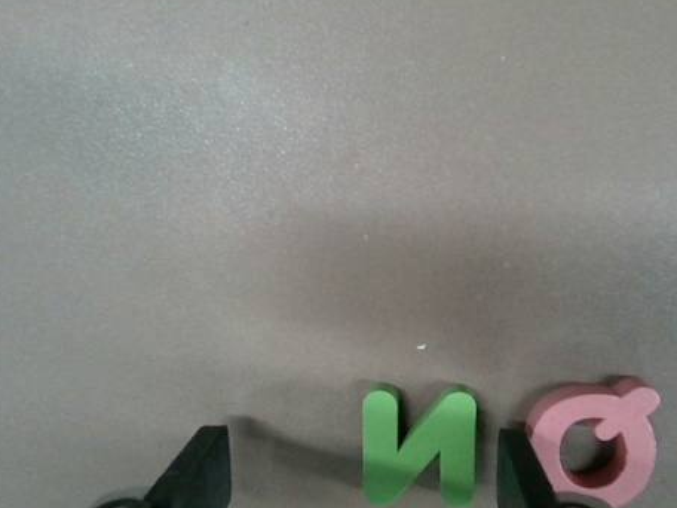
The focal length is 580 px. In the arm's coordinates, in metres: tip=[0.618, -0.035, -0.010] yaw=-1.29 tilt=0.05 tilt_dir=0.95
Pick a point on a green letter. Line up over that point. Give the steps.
Green letter: at (444, 432)
Where the gripper would land: (362, 470)
Gap right in the picture ≈ 0.023 m
Gap up in the picture ≈ 0.015 m
Picture right, in the arm's axes = (cos(yaw), sin(yaw)) = (cos(-1.29), sin(-1.29)) = (0.277, -0.961)
Picture up, in the arm's axes = (-sin(yaw), cos(yaw)) = (0.961, 0.277)
Move = gap right · picture right + gap up · picture up = 0.023 · (0.277, -0.961) + 0.015 · (0.961, 0.277) = (0.021, -0.018) m
Goal = tip + move = (0.618, -0.035) + (0.021, -0.018) = (0.639, -0.053) m
Length of the move = √(0.021² + (-0.018)²) = 0.028 m
Lined up before moving (within 0.02 m)? 0.028 ≥ 0.02, so no
